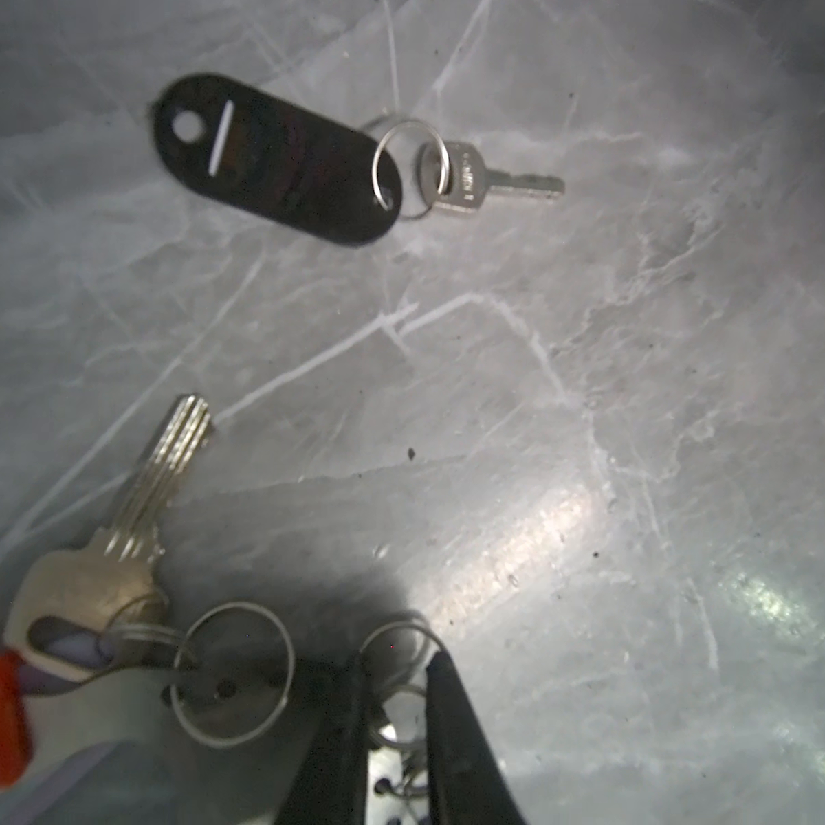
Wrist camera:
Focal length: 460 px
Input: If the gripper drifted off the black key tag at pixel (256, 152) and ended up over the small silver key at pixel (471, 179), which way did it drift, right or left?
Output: right
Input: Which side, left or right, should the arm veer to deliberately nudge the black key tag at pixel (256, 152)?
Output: left
